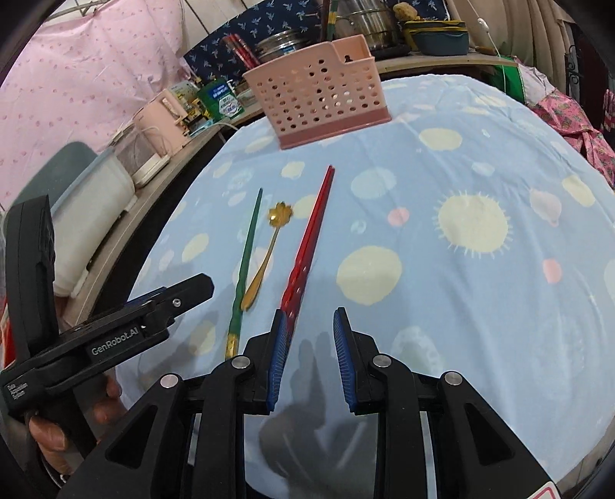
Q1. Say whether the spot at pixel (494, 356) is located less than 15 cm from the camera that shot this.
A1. Yes

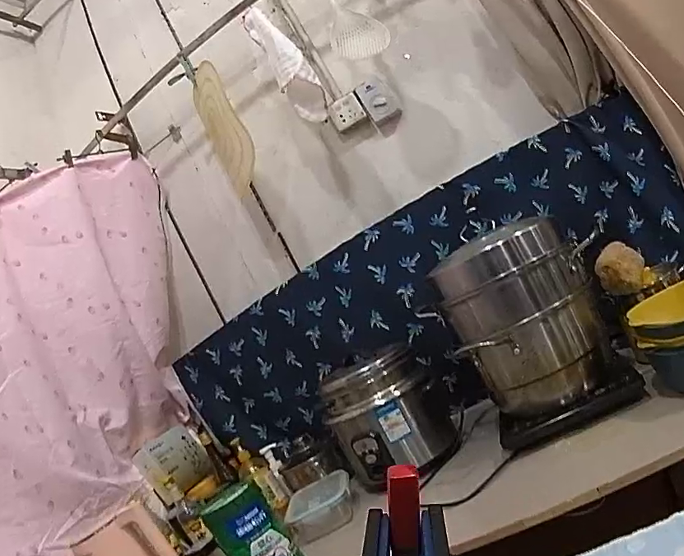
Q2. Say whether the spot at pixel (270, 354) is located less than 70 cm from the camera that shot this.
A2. No

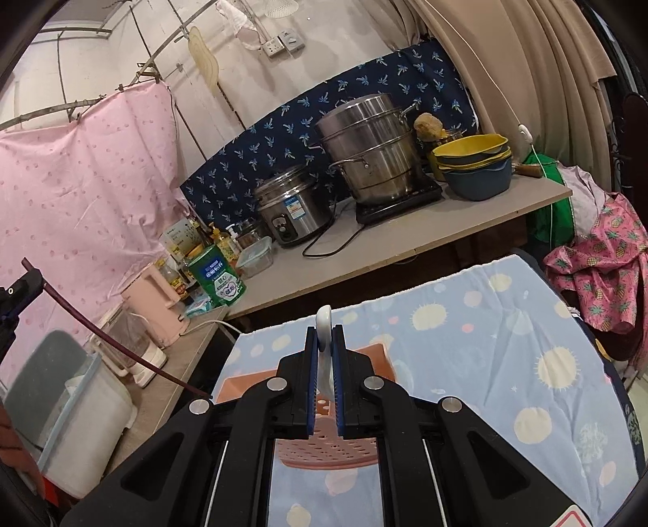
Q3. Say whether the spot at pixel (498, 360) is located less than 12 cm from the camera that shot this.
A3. No

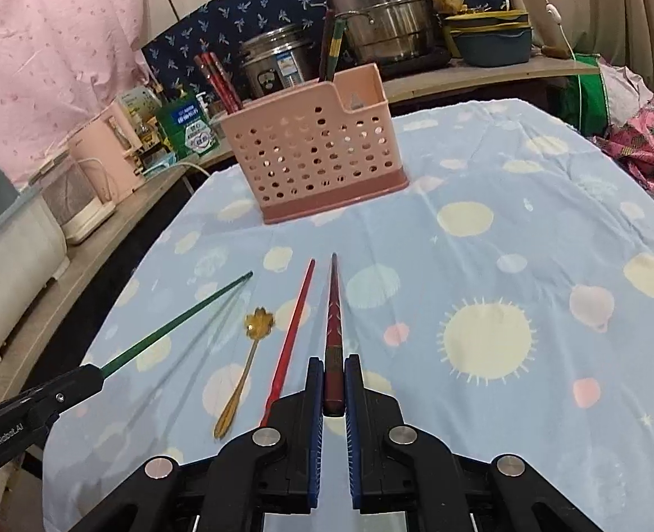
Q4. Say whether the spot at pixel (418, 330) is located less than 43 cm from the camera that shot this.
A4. Yes

